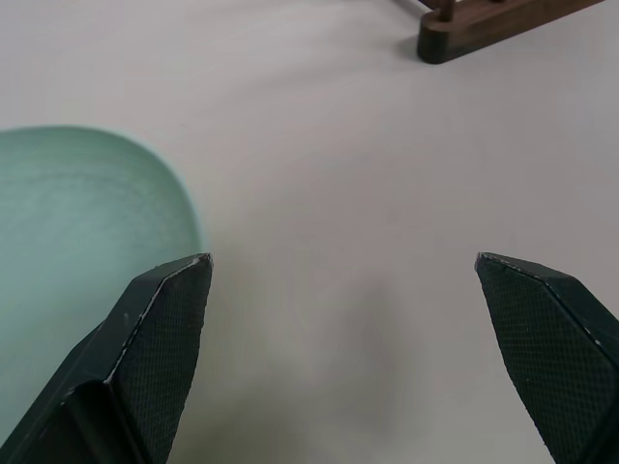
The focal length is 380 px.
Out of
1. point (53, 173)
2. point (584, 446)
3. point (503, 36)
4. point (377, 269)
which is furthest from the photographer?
point (503, 36)

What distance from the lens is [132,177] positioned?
0.175 meters

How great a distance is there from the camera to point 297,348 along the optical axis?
12.9cm

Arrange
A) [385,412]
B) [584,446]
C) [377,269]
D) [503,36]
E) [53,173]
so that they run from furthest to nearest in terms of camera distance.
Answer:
1. [503,36]
2. [53,173]
3. [377,269]
4. [385,412]
5. [584,446]

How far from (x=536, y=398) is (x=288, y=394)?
0.068 metres

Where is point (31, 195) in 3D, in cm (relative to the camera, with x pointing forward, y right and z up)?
(18.2, -13.4, 1.8)

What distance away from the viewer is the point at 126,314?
0.216 feet

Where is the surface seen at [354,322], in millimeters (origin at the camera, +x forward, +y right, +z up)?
(135, 16, -32)

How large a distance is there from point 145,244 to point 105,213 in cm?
3.0

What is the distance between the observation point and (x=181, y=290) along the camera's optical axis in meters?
0.081

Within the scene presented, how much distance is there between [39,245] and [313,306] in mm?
125

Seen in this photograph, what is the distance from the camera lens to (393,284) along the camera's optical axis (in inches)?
5.62

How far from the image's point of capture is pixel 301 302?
0.141 meters

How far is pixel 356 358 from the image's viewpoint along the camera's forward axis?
12.7cm

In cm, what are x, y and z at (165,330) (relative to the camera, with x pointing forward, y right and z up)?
(7.2, -2.7, -1.8)

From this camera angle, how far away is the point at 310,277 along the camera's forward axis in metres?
0.148

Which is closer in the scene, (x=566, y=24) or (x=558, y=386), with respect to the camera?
(x=558, y=386)

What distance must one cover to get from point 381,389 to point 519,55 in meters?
0.217

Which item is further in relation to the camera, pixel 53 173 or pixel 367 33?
pixel 367 33

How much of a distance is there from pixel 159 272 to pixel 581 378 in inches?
3.19

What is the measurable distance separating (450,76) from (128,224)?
192 mm

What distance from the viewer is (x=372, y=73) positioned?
0.228 m

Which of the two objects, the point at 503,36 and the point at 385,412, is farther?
the point at 503,36
